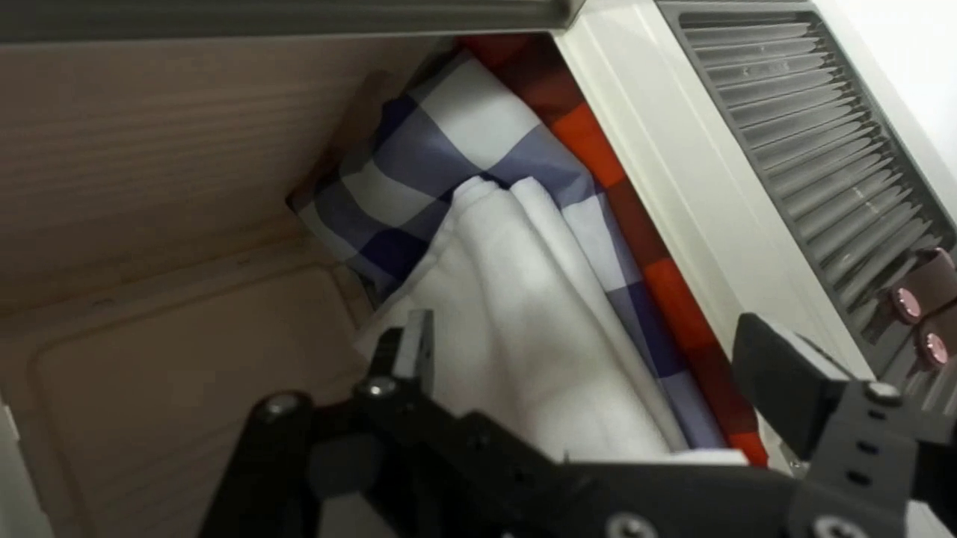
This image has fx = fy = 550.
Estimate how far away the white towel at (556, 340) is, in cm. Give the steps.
Physical size ~ 15.1 cm
Opposite edges: (426, 252), (674, 419)
Apparent size = sqrt((674 - 426)**2 + (419 - 252)**2) = 299 px
Depth = focal length * physical size / apparent size = 550 * 15.1 / 299 = 27.8 cm
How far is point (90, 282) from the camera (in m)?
0.354
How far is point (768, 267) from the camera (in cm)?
22.3
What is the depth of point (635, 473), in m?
0.094
